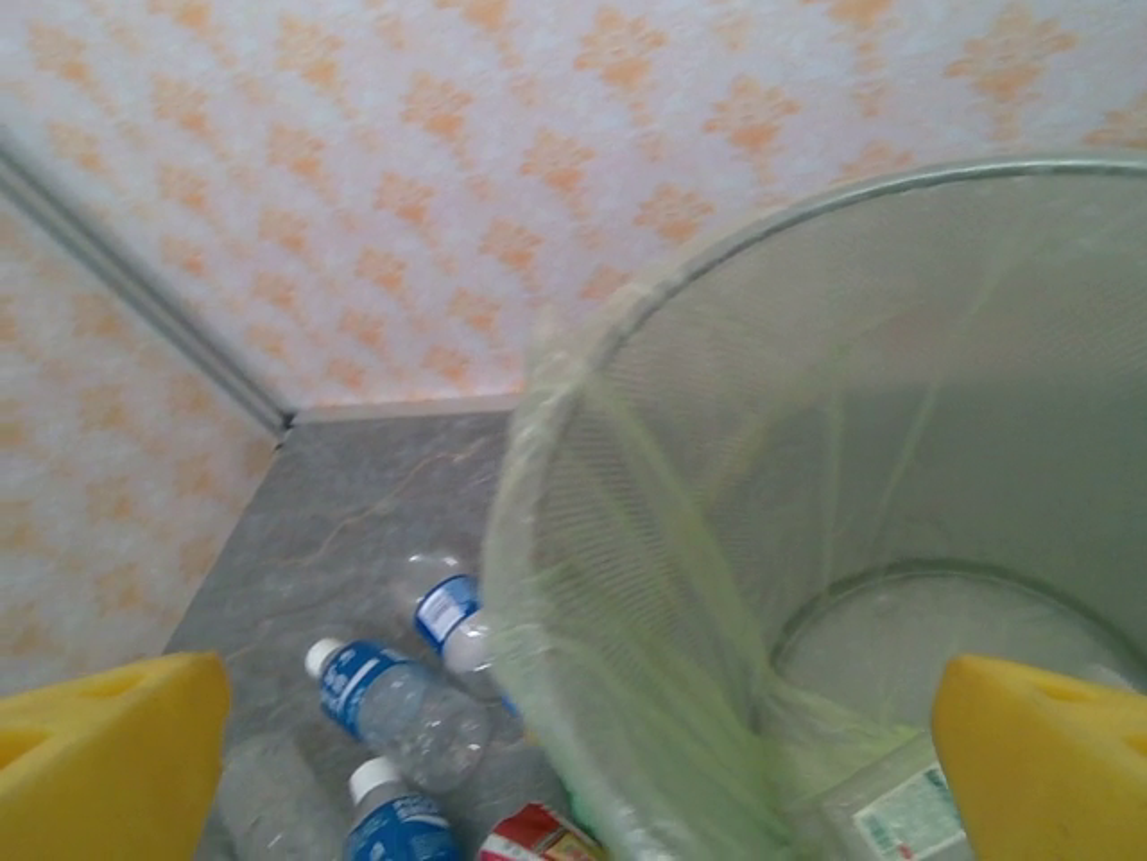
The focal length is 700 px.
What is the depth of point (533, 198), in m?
0.543
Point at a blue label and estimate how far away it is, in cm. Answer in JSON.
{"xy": [361, 662], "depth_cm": 49.8}
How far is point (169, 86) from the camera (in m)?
0.544
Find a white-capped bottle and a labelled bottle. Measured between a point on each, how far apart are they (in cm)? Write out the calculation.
White-capped bottle: pixel (432, 583), depth ≈ 53.3 cm
Labelled bottle: pixel (384, 698), depth ≈ 47.4 cm
Offset across the image ≈ 6.8 cm
Depth offset = 53.3 - 47.4 = 5.9 cm
Straight-line distance = √(offset across the image² + depth offset²) = √(6.8² + 5.9²) = 9.0 cm
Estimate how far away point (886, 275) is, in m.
0.288
